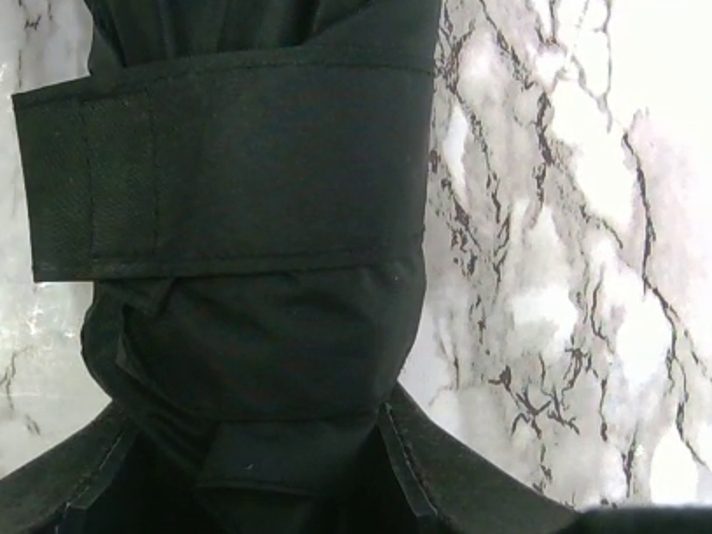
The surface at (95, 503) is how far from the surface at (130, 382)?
Approximately 1.0in.
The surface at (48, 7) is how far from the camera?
Around 5.6in.
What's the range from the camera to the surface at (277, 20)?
Roughly 3.8in.
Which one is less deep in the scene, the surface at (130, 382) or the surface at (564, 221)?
the surface at (130, 382)
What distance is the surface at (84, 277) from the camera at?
I'd say 4.0in.
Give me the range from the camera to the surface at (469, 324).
6.5in or so.
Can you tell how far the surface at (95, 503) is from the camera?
The camera is 3.0in from the surface at (95, 503).
